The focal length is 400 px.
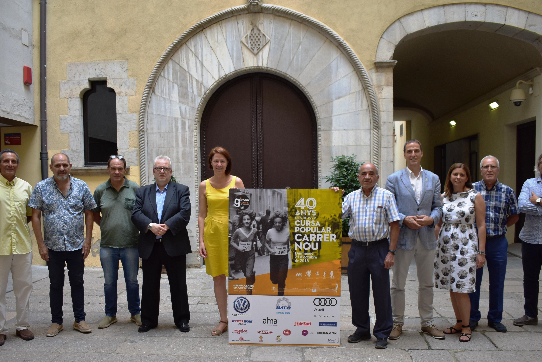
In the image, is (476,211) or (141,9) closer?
(476,211)

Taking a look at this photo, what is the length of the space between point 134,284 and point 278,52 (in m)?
4.79

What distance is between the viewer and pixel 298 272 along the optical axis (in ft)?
12.5

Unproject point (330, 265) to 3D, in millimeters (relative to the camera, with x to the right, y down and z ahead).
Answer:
(571, 804, 3803)

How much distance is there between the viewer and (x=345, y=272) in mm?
6727

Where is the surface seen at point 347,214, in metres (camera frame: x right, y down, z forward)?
(0.76, 0.34, 4.00)

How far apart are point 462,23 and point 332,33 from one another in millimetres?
2278

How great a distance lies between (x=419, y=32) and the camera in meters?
7.14

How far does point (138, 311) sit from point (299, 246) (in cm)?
210

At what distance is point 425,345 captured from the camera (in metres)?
3.82

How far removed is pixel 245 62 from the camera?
7.32 meters

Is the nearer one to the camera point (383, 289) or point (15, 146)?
point (383, 289)

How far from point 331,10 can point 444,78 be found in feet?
16.5

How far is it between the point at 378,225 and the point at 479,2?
5.33m

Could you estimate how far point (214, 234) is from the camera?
4.18 m

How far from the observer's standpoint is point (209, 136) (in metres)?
7.67

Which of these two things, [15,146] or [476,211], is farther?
[15,146]

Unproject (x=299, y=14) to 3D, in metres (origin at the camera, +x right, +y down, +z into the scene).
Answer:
(0.51, -2.95, 7.09)

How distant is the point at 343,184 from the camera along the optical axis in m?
6.68

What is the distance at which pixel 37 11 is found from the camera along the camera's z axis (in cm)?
771

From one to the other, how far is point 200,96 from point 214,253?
4.02 metres
